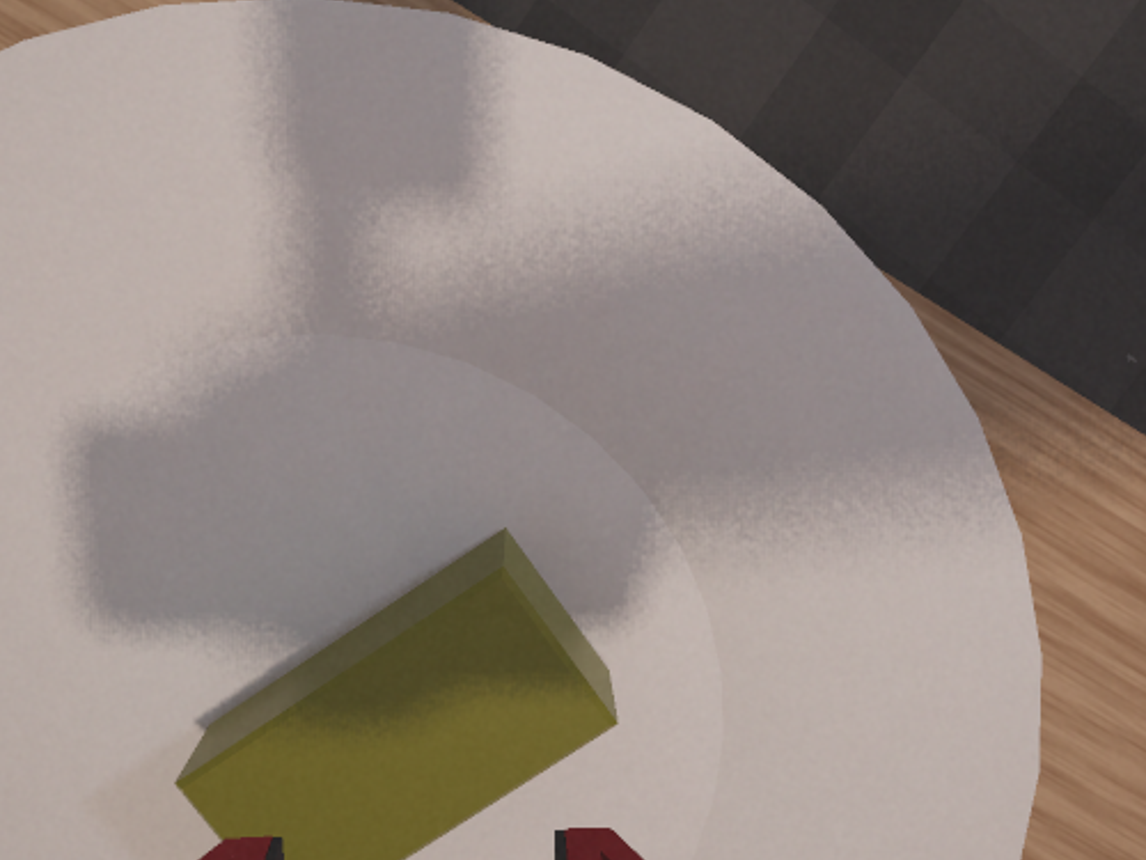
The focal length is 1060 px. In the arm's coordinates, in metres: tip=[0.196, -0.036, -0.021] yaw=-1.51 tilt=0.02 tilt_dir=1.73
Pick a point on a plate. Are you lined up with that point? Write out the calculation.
Plate: pixel (326, 404)
Going straight down, the gripper lands at: (459, 606)
Error right in the picture ≈ -0.025 m
Error up in the picture ≈ 0.030 m
Picture right, in the arm's axes = (cos(yaw), sin(yaw)) = (cos(-1.51), sin(-1.51)) = (0.061, -0.998)
Picture up, in the arm's axes = (-sin(yaw), cos(yaw)) = (0.998, 0.061)
Move = error right · picture right + error up · picture up = -0.025 · (0.061, -0.998) + 0.030 · (0.998, 0.061) = (0.028, 0.027) m
New position = tip + move = (0.196, -0.036) + (0.028, 0.027) = (0.224, -0.009) m
Distance to move = √(0.028² + 0.027²) = 0.039 m
Lined up (within 0.02 m)? 0.039 ≥ 0.02, so no
